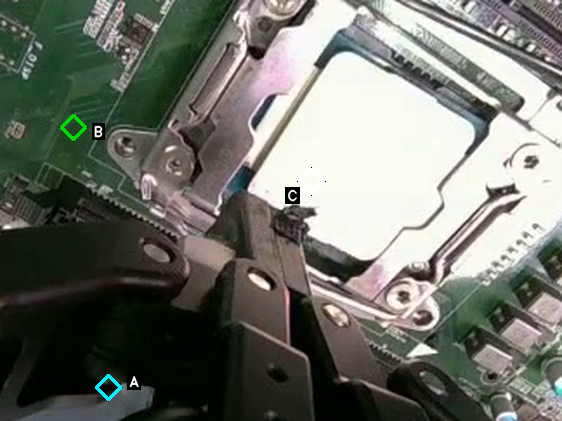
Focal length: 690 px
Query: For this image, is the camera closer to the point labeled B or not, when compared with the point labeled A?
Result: No.
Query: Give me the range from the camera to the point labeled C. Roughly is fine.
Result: About 0.17 meters.
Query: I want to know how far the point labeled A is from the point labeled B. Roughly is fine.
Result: About 0.08 meters.
